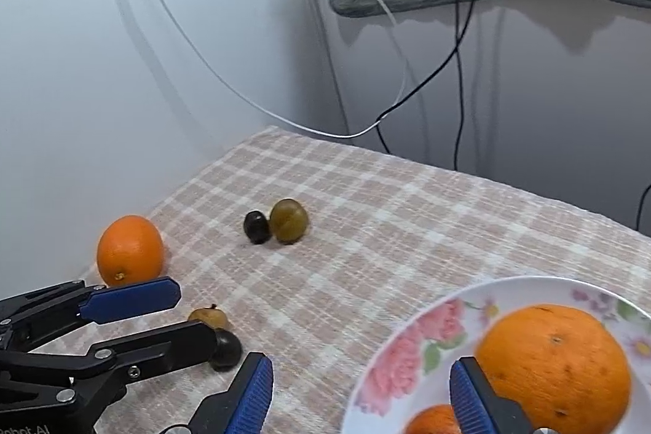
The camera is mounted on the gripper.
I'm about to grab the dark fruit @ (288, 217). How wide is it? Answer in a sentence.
The dark fruit @ (288, 217) measures 3.4 cm across.
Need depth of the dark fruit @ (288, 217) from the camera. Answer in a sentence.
Seen from the camera, the dark fruit @ (288, 217) lies at a depth of 29.8 cm.
